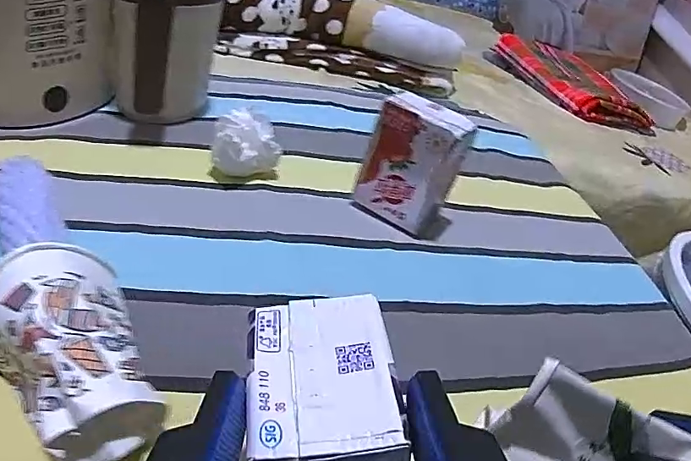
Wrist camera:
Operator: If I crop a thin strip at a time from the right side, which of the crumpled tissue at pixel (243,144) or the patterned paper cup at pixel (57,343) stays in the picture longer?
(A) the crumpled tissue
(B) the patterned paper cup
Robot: B
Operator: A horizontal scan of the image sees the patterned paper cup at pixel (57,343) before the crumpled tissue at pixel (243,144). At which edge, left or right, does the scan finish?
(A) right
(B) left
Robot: A
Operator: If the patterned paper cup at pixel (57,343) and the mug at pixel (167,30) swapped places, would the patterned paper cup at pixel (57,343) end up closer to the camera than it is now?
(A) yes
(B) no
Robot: B
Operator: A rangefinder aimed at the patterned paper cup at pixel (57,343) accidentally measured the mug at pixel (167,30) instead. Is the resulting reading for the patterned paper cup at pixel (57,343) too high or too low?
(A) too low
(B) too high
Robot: B
